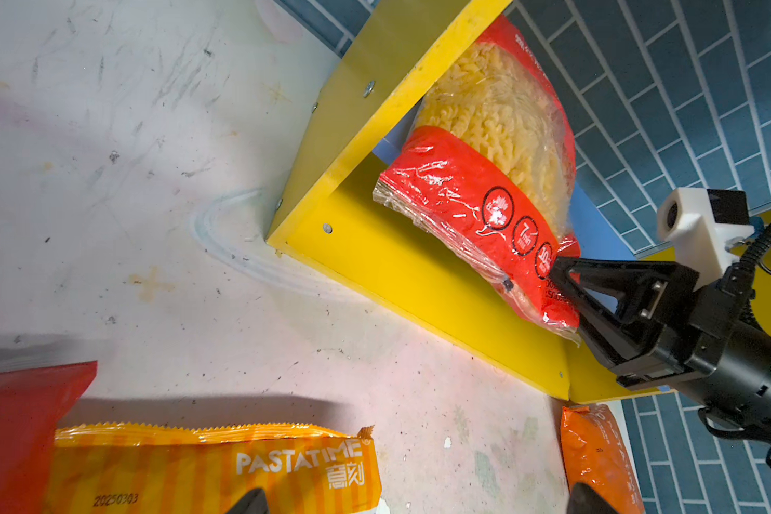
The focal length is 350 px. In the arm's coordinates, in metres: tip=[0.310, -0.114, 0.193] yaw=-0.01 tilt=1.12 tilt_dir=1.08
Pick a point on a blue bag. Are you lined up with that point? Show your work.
Blue bag: at (172, 486)
Where the gripper would land if lowered straight down: (227, 494)
Error right in the image: about -0.025 m
Error up in the image: about 0.003 m
Image right, in the arm's axes = (cos(yaw), sin(yaw)) = (cos(-0.01), sin(-0.01)) = (1.000, -0.010)
Image up, in the arm's axes = (-sin(yaw), cos(yaw)) = (0.010, 1.000)
Move = error right * image right + error up * image up = -0.025 * (1.000, -0.010) + 0.003 * (0.010, 1.000) = (-0.025, 0.003) m
Goal = tip + move = (0.310, -0.114) + (-0.025, 0.003) = (0.285, -0.111) m
Distance to move = sqrt((-0.025)^2 + 0.003^2) = 0.025 m
Lined up (within 0.02 m)? 0.025 >= 0.02, so no
